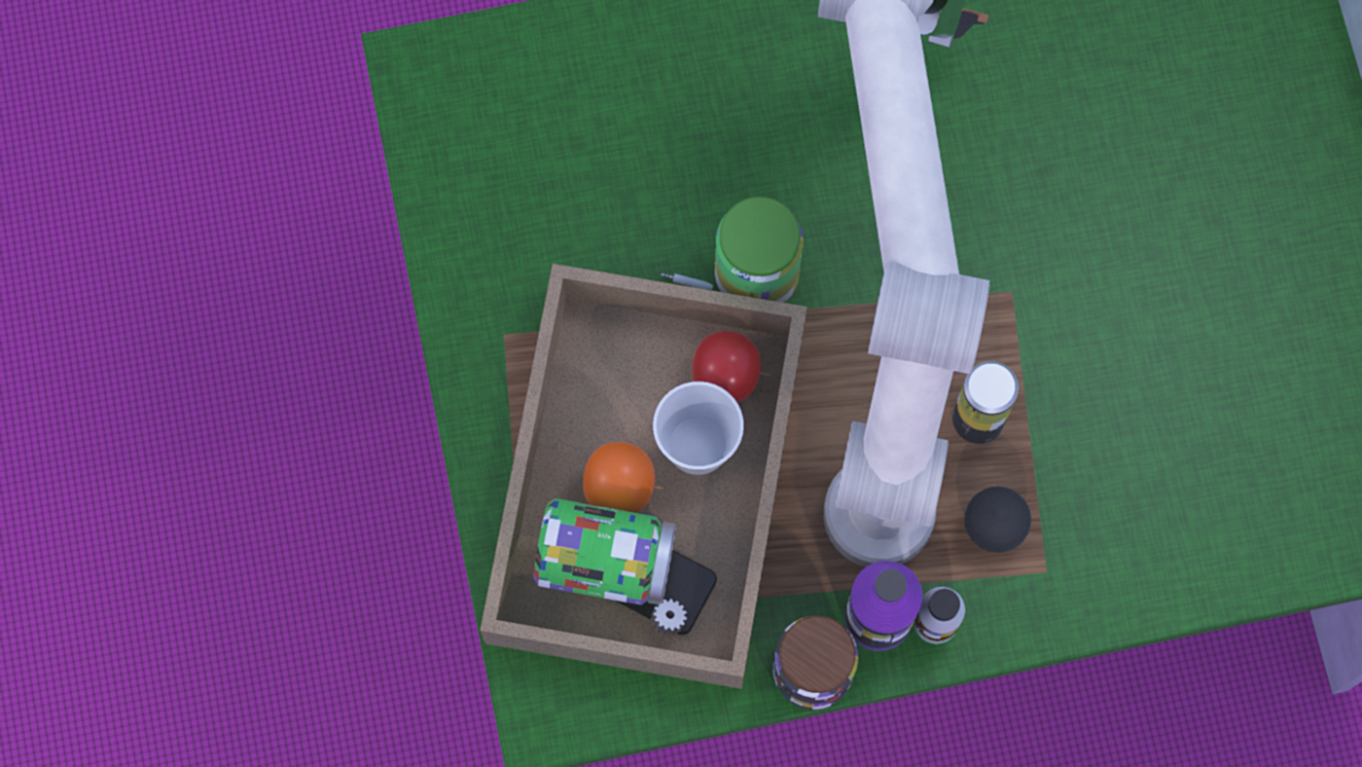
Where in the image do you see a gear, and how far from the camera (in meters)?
(663, 616), 2.790 meters

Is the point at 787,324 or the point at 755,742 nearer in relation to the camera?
the point at 787,324

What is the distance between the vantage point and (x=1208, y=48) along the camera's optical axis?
2.983 metres

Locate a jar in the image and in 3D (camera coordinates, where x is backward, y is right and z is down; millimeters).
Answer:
(759,250), at (-2787, 77, -131)

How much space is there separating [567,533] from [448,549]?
37.65 inches

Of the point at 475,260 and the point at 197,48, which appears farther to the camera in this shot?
the point at 197,48

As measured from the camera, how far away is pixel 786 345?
113.99 inches

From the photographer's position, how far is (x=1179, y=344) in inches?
114.12

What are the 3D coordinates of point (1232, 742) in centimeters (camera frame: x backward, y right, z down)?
(-358.3, 70.1, 45.6)

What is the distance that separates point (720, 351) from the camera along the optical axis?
2.818 metres

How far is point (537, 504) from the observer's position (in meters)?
2.852

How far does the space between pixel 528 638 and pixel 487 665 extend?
0.089 meters

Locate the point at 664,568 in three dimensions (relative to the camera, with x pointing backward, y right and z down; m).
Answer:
(-2.713, -0.015, 0.178)

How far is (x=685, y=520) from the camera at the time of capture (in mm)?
2848

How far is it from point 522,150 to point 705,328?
0.896 feet

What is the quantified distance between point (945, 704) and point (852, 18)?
1.267 metres

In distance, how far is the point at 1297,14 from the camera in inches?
117.82

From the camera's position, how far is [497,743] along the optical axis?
3583 millimetres

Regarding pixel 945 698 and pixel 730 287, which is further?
pixel 945 698
